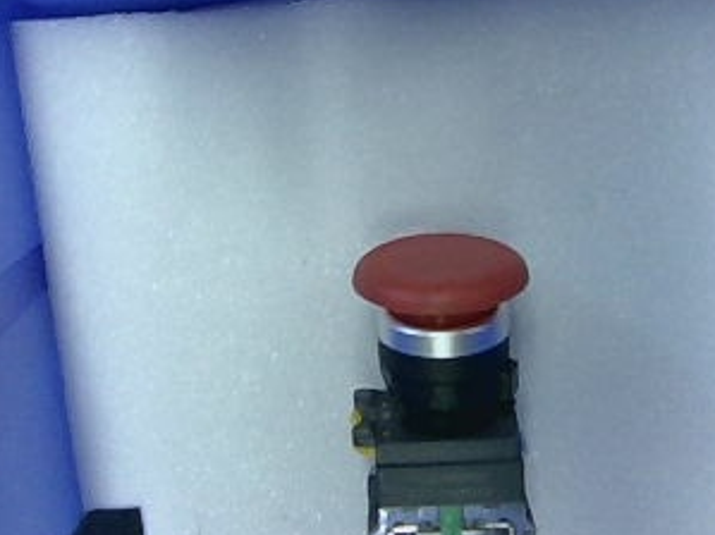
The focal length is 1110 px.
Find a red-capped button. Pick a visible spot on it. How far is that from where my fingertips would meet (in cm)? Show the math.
Where the fingertips would meet: at (494, 528), depth: about 16.0 cm
Red-capped button: at (436, 280), depth: about 23.1 cm
Forward = object depth - fingertip depth = 23.1 - 16.0 = 7.1 cm
Right of the fingertips: about -0.7 cm
Down from the fingertips: about -2.6 cm
Distance = sqrt(forward^2 + right^2 + down^2) = sqrt(7.1^2 + (-0.7)^2 + (-2.6)^2) = 7.6 cm
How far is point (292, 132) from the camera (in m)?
0.26
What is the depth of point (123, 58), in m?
0.25
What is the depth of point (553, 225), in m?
0.26
